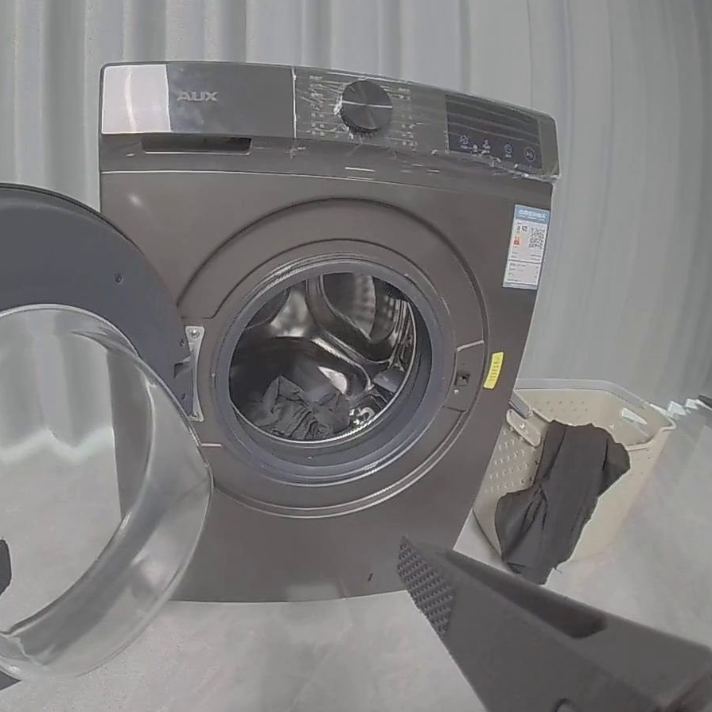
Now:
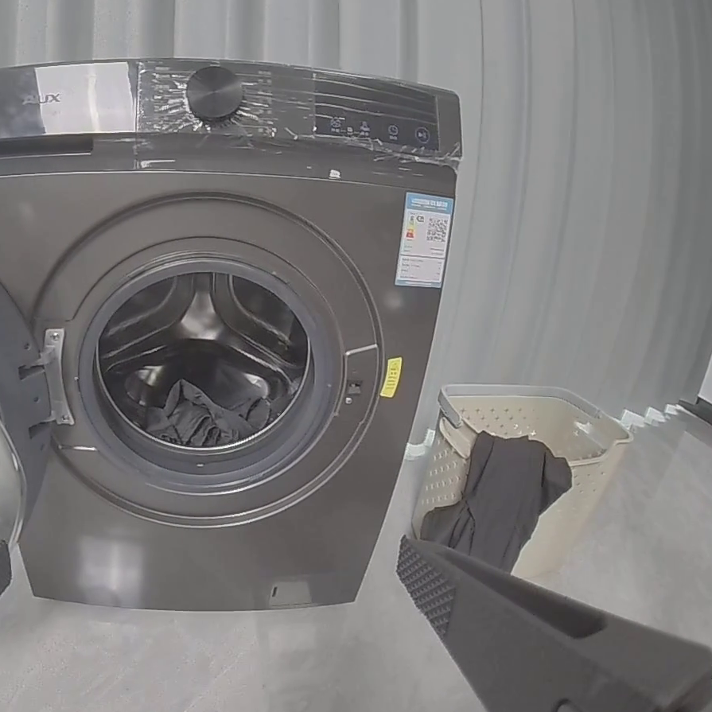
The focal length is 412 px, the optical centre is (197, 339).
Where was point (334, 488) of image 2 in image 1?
[436, 474]
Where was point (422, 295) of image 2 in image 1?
[523, 296]
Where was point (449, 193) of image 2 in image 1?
[547, 206]
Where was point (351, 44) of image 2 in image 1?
[411, 53]
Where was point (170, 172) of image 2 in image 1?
[322, 177]
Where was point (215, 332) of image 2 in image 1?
[302, 329]
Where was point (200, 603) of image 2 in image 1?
[298, 593]
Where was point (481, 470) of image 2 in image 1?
[554, 456]
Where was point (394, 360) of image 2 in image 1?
[497, 355]
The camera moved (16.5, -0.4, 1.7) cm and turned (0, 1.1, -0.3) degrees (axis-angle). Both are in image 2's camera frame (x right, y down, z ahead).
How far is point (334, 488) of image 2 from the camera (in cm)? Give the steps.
In image 1: (436, 474)
Lens distortion: too large to triangulate
Depth ≈ 57.1 cm
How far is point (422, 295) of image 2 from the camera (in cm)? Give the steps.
In image 1: (523, 296)
Lens distortion: too large to triangulate
Depth ≈ 47.5 cm
